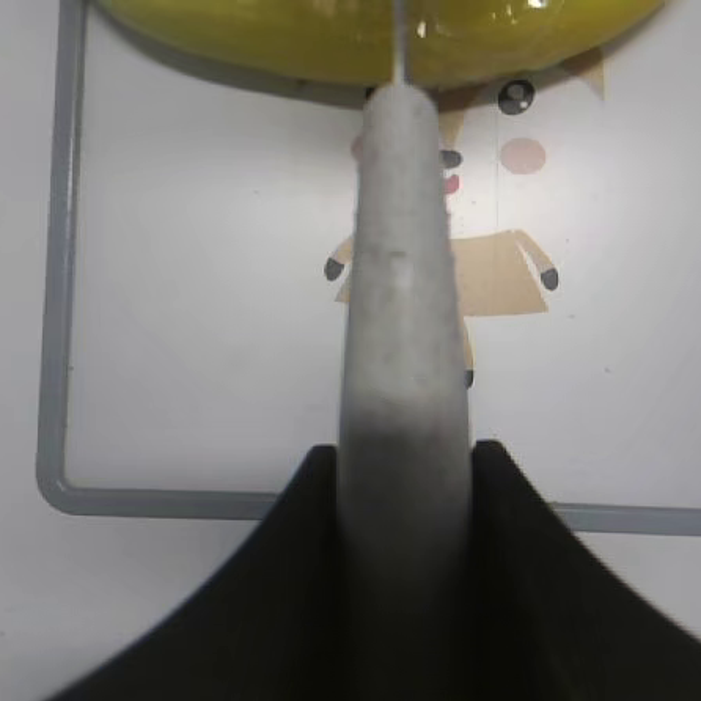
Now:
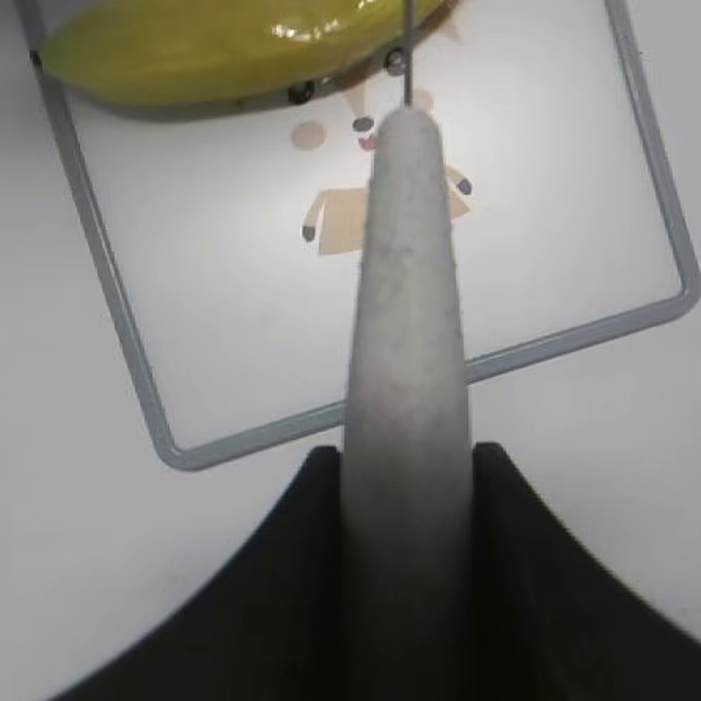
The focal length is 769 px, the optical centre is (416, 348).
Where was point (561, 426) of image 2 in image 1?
hidden
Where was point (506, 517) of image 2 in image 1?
on the gripper
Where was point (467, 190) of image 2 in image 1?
[552, 284]
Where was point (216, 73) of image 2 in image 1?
[279, 31]
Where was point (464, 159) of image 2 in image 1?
[559, 245]
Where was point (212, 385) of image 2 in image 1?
[144, 423]
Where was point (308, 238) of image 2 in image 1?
[331, 275]
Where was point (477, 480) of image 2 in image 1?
on the gripper
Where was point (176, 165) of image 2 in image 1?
[195, 133]
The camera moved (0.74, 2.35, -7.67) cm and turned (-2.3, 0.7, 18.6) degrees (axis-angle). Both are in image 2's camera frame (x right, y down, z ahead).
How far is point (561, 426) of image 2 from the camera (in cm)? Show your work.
In image 1: hidden, so can't triangulate
Estimated depth ~ 31.1 cm
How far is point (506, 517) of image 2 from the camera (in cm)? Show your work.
In image 1: it moves with the camera, so can't triangulate
Estimated depth ~ 9.4 cm
